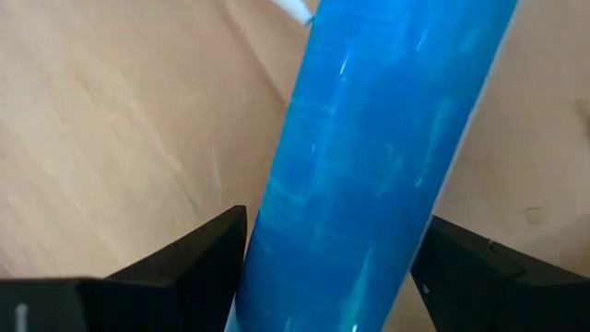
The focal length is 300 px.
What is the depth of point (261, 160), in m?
0.116
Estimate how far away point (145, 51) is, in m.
0.108
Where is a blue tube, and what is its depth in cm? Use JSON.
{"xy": [400, 53], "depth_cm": 6.7}
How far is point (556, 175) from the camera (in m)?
0.118
